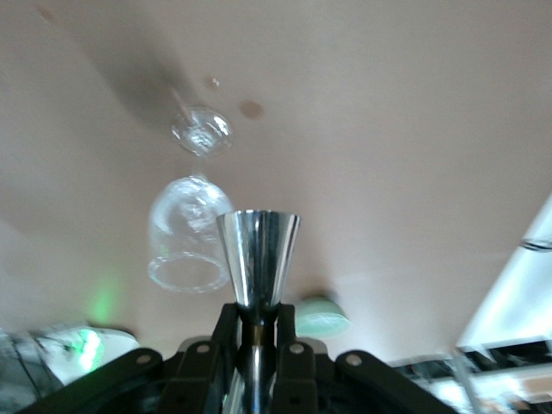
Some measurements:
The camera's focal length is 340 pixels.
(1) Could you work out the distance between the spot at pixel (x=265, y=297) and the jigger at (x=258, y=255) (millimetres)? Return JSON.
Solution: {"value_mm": 20}
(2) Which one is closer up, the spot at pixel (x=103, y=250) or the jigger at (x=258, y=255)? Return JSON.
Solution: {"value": "jigger at (x=258, y=255)"}
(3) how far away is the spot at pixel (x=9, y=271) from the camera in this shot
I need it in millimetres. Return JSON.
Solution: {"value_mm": 602}
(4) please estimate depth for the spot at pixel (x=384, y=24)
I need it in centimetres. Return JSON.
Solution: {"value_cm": 32.8}
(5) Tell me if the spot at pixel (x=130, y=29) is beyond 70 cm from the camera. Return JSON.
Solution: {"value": false}
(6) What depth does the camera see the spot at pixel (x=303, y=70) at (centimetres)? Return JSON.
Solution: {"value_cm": 35.8}
